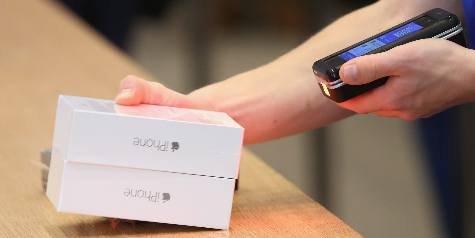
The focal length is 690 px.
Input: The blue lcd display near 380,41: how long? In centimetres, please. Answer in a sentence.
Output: Measured end to end, the blue lcd display near 380,41 is approximately 7.0 cm.
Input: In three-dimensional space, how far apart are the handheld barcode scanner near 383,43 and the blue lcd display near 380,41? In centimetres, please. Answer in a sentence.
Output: The vector from the handheld barcode scanner near 383,43 to the blue lcd display near 380,41 has a length of 0.5 cm.
